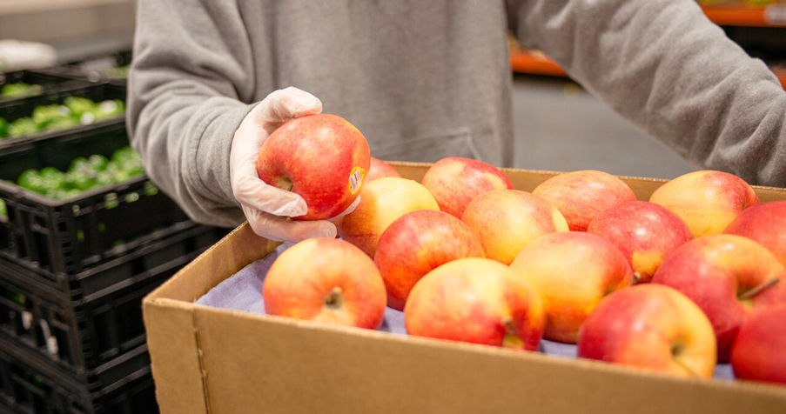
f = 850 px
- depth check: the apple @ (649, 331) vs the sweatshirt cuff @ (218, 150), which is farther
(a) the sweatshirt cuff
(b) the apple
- a
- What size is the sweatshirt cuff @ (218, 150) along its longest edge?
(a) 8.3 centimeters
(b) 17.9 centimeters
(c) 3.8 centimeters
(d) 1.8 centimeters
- a
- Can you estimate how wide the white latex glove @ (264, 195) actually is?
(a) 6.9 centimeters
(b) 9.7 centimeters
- b
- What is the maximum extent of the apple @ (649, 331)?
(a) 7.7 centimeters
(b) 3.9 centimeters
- a
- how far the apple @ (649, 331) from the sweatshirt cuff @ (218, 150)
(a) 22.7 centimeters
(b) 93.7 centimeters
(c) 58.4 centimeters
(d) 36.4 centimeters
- d
